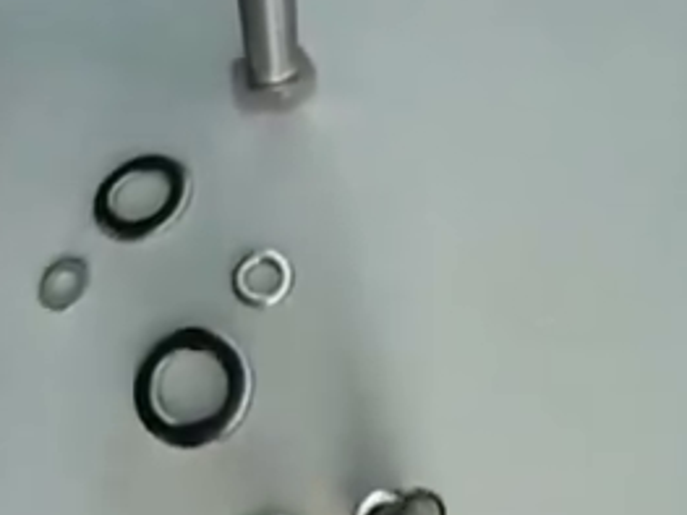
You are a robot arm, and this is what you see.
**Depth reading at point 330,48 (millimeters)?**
It's 222 mm away.

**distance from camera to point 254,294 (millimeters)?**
The depth is 163 mm.

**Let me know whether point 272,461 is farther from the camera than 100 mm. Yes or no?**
yes

